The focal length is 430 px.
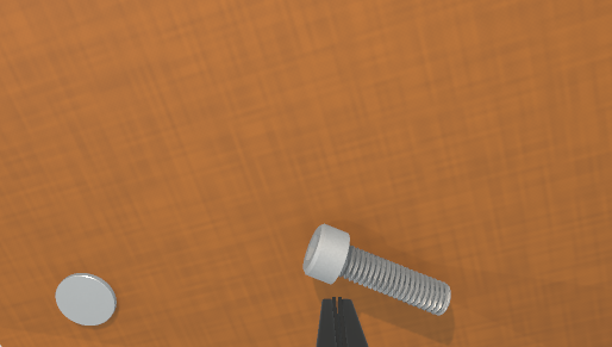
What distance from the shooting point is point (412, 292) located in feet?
0.500

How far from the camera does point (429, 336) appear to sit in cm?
17.8

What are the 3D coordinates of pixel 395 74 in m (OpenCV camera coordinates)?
(0.030, -0.033, 0.139)

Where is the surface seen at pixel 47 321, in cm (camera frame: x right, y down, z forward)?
(-10.6, 6.0, 18.3)

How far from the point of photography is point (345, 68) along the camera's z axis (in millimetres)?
138

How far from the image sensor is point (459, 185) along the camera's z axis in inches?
6.01

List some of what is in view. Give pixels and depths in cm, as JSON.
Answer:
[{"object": "bolt", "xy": [372, 271], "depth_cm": 15.2}, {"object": "coin", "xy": [86, 299], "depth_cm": 17.5}]

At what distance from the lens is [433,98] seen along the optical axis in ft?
0.463

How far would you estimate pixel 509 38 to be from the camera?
0.133 m

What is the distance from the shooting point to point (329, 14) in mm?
132

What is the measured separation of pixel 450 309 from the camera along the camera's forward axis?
173 millimetres
